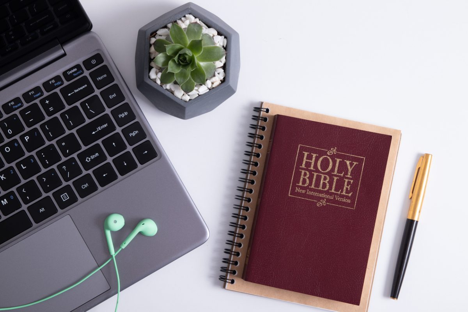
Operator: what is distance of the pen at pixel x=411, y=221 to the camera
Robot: 18.2 inches.
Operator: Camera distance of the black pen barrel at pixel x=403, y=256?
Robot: 18.2 inches from the camera.
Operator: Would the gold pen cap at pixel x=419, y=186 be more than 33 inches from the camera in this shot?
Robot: No
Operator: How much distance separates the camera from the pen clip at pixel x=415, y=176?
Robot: It's 18.4 inches away.
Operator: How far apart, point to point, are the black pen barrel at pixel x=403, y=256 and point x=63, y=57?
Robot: Around 13.3 inches.
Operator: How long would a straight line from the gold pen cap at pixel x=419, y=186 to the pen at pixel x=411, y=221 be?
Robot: Roughly 1.3 inches.
